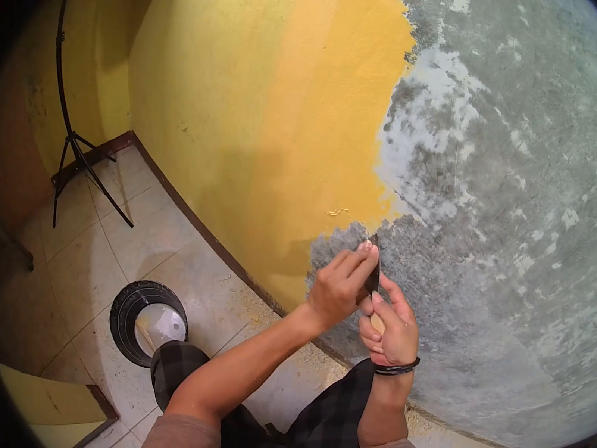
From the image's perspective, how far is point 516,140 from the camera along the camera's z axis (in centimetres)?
14.0

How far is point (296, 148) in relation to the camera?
35.0 cm

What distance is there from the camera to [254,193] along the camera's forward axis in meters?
0.496

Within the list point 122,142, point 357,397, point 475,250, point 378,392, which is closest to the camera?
point 475,250

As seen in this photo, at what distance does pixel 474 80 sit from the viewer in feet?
0.467

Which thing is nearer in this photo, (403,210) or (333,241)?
(403,210)

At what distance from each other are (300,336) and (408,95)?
34.3 cm

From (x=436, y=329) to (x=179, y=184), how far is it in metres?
0.929

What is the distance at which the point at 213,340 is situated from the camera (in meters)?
0.674

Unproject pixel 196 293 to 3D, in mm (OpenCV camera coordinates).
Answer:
(-375, 248, 751)

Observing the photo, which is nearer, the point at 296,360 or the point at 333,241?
the point at 333,241

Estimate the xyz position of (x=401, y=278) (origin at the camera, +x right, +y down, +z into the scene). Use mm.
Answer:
(168, 90, 344)

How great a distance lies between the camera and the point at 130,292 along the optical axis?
48.8cm

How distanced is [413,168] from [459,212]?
7.9 centimetres

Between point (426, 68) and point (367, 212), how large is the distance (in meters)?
0.215

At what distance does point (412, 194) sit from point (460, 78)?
0.157 metres

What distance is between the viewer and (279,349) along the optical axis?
0.289 m

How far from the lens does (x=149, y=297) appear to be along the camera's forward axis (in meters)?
0.536

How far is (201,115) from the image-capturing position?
476 millimetres

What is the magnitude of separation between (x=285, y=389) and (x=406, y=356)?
59.1cm

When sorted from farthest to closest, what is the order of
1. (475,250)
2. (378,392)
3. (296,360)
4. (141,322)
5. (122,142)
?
(122,142)
(296,360)
(141,322)
(378,392)
(475,250)

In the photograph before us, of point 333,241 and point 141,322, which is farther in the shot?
point 141,322

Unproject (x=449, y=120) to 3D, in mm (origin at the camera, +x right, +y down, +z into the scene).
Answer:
(157, -111, 186)
